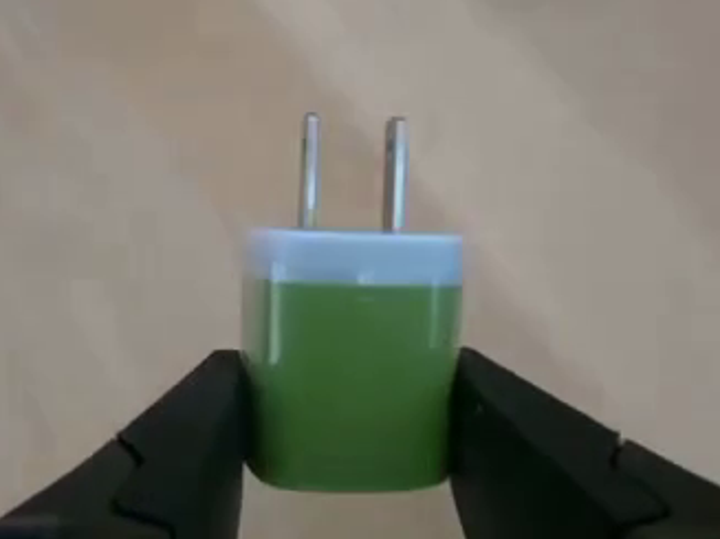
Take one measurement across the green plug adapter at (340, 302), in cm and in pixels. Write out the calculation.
Real size ≈ 2.9 cm
Opposite edges: (243, 302), (461, 302)
Size in pixels = 461 - 243 = 218 px
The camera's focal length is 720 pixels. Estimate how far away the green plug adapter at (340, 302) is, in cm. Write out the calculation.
Depth = focal length × real size / size in pixels = 720 × 2.9 / 218 = 9.6 cm
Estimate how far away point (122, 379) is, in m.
0.18
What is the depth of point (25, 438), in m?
0.17
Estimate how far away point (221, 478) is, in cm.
8.0
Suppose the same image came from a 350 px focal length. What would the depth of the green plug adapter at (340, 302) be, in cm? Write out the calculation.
Depth = focal length × real size / size in pixels = 350 × 2.9 / 218 = 4.7 cm
